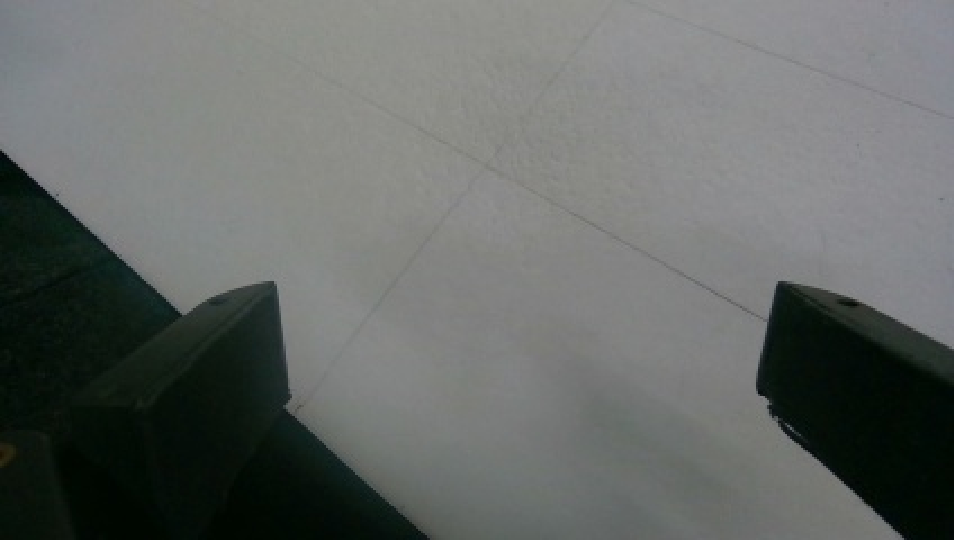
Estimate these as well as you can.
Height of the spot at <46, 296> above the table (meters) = 0.00
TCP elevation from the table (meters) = 0.05
